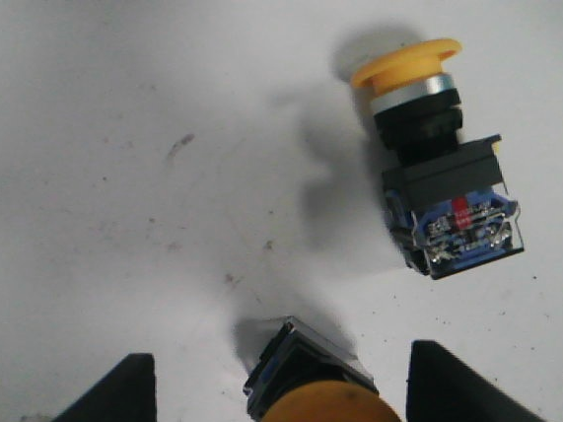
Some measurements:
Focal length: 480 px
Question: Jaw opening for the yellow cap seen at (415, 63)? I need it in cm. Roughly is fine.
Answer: Around 1 centimeter

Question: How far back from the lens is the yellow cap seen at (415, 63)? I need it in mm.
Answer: Around 162 millimeters

